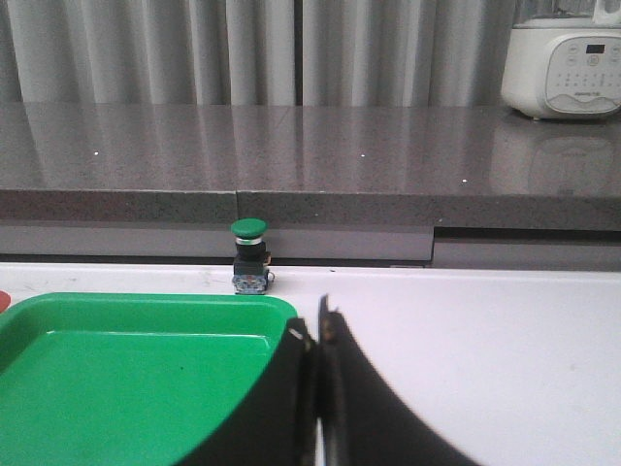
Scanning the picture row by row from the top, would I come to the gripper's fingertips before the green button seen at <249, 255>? No.
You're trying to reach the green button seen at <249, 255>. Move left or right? The answer is left.
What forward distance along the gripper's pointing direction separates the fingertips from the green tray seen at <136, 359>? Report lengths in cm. 24.0 cm or so.
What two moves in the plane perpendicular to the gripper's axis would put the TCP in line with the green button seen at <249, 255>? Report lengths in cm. Shift 6.5 cm left and 13.5 cm down.
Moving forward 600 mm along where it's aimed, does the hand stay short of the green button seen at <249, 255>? no
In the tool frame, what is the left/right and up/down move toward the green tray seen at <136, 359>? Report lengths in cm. Go 14.9 cm left and 18.0 cm down.
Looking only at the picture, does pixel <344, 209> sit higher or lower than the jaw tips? Pixel <344, 209> is higher in the picture.
